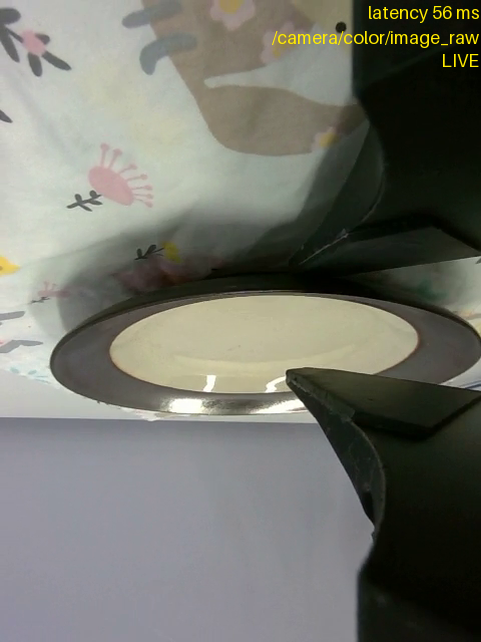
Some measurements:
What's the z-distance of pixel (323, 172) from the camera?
Around 12 centimetres.
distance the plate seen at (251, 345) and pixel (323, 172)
Around 13 centimetres.
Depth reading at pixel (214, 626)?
Around 51 centimetres.
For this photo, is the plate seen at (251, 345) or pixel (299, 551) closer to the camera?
The plate seen at (251, 345).
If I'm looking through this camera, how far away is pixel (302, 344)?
Around 24 centimetres.
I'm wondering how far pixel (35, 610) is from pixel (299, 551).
Around 35 centimetres.
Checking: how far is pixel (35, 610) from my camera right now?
Around 45 centimetres.
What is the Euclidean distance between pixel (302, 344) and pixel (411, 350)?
Around 6 centimetres.
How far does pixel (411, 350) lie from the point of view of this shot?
Around 23 centimetres.
